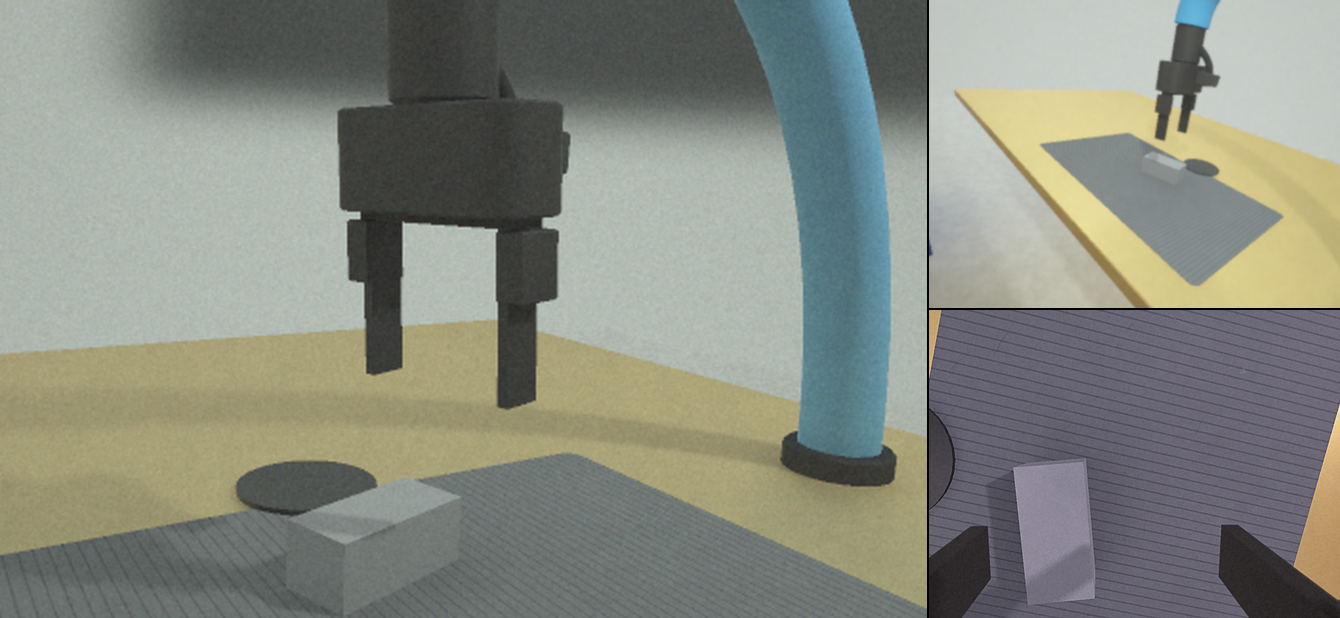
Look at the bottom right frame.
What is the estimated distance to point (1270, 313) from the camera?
0.778 feet

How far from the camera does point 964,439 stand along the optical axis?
0.705 feet

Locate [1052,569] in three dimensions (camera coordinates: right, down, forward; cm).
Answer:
(-5.6, 7.2, 19.2)

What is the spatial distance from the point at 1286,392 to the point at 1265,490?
0.270 ft

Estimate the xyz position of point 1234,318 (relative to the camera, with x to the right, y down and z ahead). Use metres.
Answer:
(0.078, -0.115, 0.234)

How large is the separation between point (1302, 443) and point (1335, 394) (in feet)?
0.154

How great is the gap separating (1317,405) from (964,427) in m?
0.285

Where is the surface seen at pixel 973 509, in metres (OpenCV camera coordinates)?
(-0.129, 0.036, 0.220)

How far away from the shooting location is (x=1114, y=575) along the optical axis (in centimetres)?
23.9

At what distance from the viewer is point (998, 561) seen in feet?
0.741

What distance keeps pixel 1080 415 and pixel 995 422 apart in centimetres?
6.7

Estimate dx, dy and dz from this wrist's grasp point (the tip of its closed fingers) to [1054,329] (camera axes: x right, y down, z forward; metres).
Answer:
(-0.050, -0.140, 0.099)

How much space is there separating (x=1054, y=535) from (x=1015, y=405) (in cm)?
10.6

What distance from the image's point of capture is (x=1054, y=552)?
0.626ft

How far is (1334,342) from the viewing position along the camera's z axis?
246 mm

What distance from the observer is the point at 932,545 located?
0.716 ft

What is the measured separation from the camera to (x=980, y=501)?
22.0cm

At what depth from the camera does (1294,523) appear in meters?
0.255

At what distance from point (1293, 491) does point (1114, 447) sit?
0.509 ft
